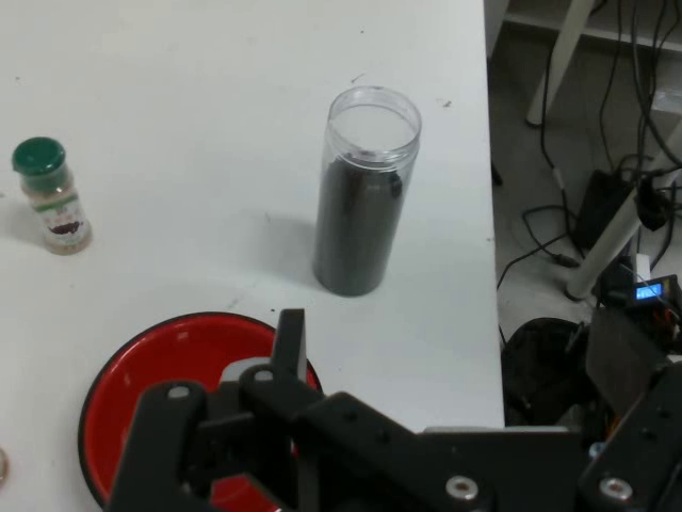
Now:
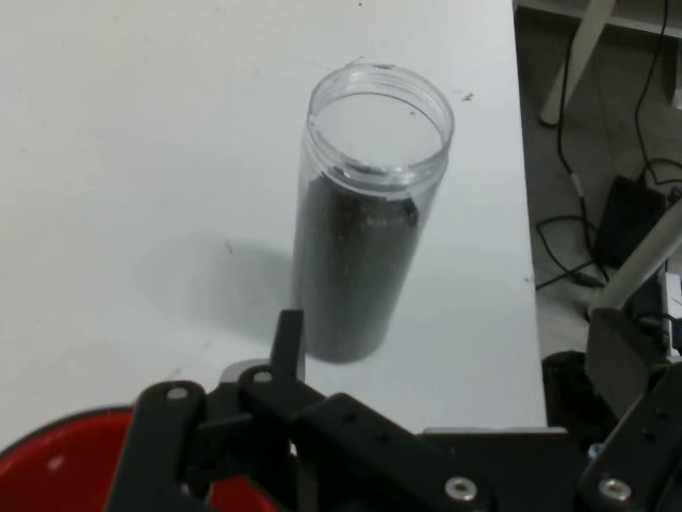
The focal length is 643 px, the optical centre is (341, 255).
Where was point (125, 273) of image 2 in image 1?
[193, 236]
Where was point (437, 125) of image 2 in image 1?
[411, 124]
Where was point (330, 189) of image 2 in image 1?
[343, 166]
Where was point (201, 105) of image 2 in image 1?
[242, 113]
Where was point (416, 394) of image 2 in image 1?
[405, 318]
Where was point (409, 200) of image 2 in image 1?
[394, 172]
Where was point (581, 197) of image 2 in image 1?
[562, 189]
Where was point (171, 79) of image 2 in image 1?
[217, 93]
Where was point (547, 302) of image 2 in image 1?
[531, 280]
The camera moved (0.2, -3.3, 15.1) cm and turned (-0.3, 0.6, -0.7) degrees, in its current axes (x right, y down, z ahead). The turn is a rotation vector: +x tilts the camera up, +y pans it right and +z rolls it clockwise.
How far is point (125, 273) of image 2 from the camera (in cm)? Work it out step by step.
Same point in image 1: (193, 236)
Lens distortion: small
With the camera's turn undone = (193, 236) rotated by (0.3, -0.6, 0.7) degrees = (186, 231)
Parallax in x = 186 - 125 = 61 px
Pixels from centre = 186 - 341 = -155 px
Depth = (focal length * move right - pixels from centre * move ahead) / parallax = (643 * 0.2 - (-155) * 15.1) / 61 = (128.6 - (-2340.5)) / 61 = 2469.1 / 61 = 40.5 cm
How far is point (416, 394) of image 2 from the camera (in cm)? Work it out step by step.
Same point in image 1: (405, 318)
Lens distortion: small
With the camera's turn undone = (405, 318) rotated by (0.3, -0.6, 0.7) degrees = (397, 315)
Parallax in y = 315 - 394 = -79 px
Pixels from centre = 315 - 255 = 60 px
Depth = (focal length * move down - pixels from centre * move ahead) / parallax = (643 * (-3.3) - 60 * 15.1) / (-79) = (-2121.9 - 906) / (-79) = -3027.9 / (-79) = 38.3 cm
